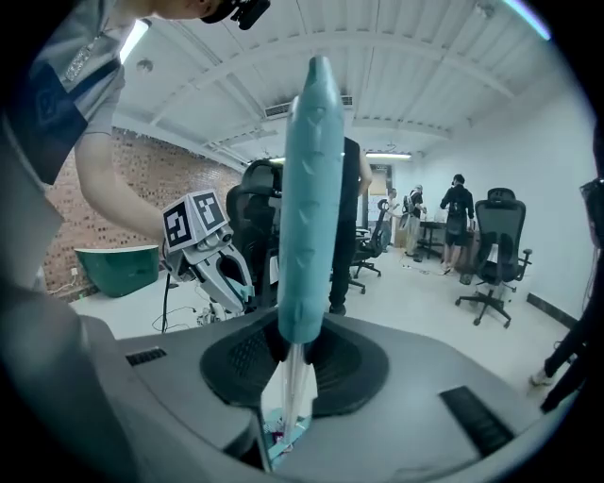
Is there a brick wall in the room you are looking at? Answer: Yes, there is a brick wall on the left side of the room.
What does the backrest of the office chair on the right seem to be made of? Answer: It seems to be made of black mesh stretched over a plastic frame.
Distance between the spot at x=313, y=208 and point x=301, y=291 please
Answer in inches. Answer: 1.6 inches
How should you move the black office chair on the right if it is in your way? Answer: Push it gently by its backrest or armrest so that it rolls on its wheels without tipping.
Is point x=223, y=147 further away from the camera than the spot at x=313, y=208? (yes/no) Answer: yes
